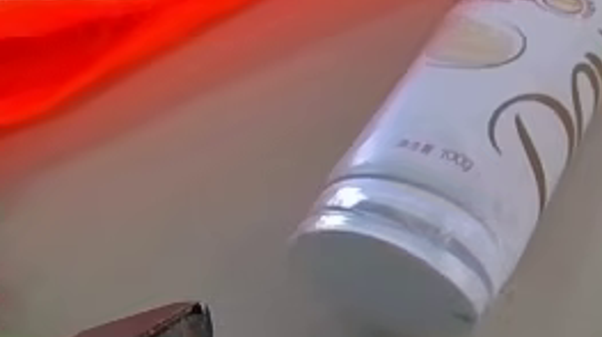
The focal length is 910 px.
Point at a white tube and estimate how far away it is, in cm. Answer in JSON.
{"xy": [415, 234], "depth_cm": 16.7}
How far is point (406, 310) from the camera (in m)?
0.175
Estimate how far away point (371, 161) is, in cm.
17.9
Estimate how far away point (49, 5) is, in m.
0.209
